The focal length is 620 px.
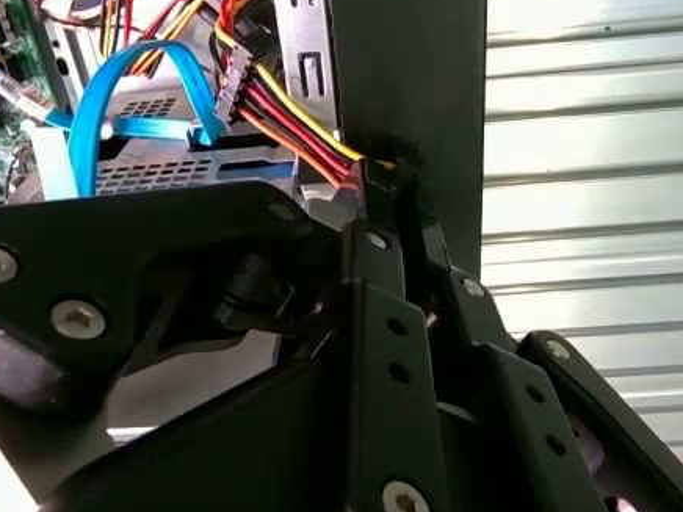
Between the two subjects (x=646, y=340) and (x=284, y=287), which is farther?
(x=646, y=340)

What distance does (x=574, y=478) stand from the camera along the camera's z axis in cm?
8.2

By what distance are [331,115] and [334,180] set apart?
0.057 ft

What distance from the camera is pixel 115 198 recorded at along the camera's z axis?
9.4cm

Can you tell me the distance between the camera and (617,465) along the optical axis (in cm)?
10.3

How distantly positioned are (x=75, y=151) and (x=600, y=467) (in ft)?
0.42

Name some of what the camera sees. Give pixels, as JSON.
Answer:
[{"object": "red-yellow-black power cable", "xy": [289, 111]}]

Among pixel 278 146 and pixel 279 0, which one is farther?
pixel 278 146

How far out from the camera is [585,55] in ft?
1.04

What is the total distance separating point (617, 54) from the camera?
1.035ft

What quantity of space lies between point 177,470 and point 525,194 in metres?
0.33

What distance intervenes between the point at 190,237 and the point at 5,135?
0.28 metres

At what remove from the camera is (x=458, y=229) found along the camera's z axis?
0.17 meters

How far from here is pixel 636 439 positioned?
0.10 meters

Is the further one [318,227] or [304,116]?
[304,116]

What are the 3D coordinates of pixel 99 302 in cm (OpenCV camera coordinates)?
(-3.0, 0.6, 7.5)

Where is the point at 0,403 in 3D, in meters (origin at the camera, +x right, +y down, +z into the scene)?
(-0.039, 0.017, 0.070)

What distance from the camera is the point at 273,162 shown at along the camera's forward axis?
9.02 inches
